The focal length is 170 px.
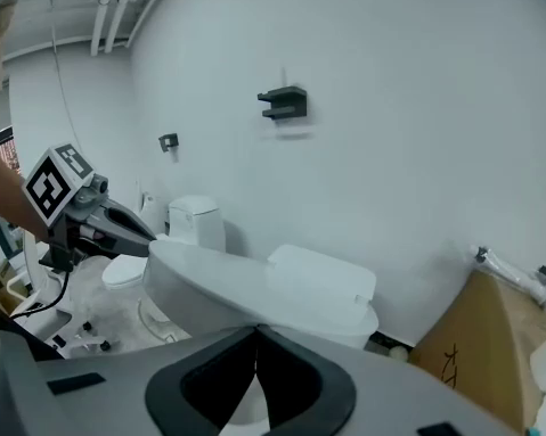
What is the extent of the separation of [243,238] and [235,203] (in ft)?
0.817

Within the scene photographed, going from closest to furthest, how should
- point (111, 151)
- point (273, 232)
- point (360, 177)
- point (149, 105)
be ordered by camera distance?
1. point (360, 177)
2. point (273, 232)
3. point (149, 105)
4. point (111, 151)

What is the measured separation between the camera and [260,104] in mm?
735

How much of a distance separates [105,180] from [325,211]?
711mm

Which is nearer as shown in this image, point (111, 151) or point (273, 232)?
point (273, 232)

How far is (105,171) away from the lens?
1.528 m

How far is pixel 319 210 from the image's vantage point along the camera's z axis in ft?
2.431

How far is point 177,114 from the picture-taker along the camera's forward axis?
115.4cm

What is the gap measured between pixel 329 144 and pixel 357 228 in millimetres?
341

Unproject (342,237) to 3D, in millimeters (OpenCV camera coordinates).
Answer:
(298, 78, 711)

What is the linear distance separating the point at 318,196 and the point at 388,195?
270mm

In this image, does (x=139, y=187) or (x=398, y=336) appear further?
(x=139, y=187)

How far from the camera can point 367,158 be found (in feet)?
1.842

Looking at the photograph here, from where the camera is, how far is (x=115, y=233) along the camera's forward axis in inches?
6.38

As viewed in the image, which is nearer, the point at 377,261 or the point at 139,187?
the point at 377,261

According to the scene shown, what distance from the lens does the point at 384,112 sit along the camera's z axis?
476mm

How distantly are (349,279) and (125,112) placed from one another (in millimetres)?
2772

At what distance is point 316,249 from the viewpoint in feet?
2.669

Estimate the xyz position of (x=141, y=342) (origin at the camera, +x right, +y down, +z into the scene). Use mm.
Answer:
(-754, 699, 663)

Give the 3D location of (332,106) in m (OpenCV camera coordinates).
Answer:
(0.216, -0.405, 0.570)

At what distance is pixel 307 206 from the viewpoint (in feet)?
2.539

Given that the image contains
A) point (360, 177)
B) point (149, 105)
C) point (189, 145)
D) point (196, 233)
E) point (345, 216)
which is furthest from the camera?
point (149, 105)

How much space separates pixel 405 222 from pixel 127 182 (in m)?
2.654
